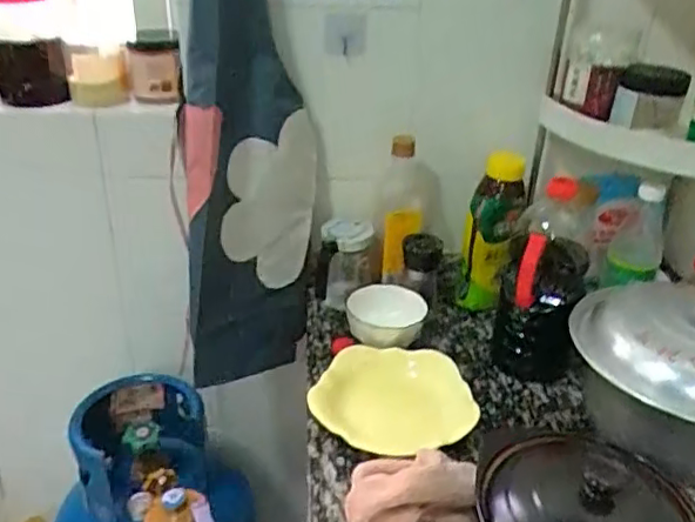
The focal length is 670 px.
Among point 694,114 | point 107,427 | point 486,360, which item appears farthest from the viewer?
point 107,427

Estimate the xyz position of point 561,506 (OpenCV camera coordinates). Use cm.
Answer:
(19.0, 21.8, 60.0)

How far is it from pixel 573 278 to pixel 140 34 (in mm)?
626

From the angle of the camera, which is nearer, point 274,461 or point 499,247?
point 499,247

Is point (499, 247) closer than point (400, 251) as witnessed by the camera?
Yes

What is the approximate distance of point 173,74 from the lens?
0.93m

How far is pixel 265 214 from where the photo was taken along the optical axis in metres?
1.00

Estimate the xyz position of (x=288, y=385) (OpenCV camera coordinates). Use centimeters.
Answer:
(-10.1, 21.2, 115.5)

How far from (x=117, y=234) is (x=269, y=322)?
0.916 feet

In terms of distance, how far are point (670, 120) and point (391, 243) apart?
0.44 meters

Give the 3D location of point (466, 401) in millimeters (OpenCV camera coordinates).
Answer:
(144, 170, 815)

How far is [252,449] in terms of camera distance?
130.1 centimetres

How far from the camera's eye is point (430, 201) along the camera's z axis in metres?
1.11

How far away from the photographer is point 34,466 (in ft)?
4.26

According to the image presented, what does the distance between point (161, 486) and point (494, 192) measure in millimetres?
641

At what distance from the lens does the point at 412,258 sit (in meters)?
1.08

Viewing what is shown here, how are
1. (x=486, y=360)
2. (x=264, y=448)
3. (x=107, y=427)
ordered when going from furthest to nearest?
(x=264, y=448) → (x=107, y=427) → (x=486, y=360)

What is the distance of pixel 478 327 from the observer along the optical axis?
1.04 metres

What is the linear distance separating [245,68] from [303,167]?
26.8 cm

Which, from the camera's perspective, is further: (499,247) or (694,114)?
(499,247)

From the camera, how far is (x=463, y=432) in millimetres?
774

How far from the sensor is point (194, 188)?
105.9 cm

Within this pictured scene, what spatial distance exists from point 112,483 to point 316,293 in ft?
1.36
